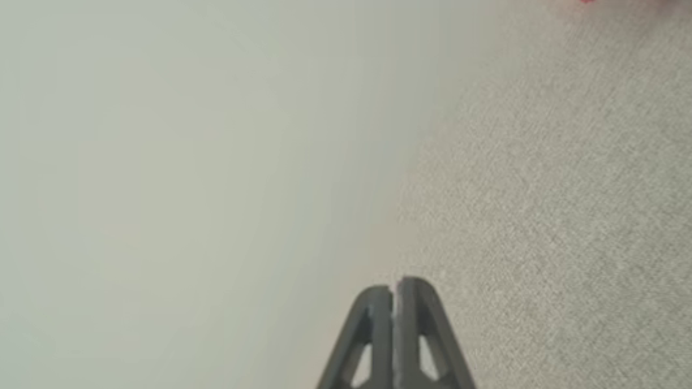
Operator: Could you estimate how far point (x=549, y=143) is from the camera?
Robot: 10.4 inches.
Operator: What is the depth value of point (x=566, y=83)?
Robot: 10.3 inches.
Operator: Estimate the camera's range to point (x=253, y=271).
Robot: 33.7 inches.
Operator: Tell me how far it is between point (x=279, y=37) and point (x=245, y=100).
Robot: 3.3 inches.
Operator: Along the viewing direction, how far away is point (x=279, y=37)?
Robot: 27.6 inches.
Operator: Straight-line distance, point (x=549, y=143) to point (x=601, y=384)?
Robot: 4.1 inches.
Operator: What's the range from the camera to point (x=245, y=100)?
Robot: 28.9 inches.
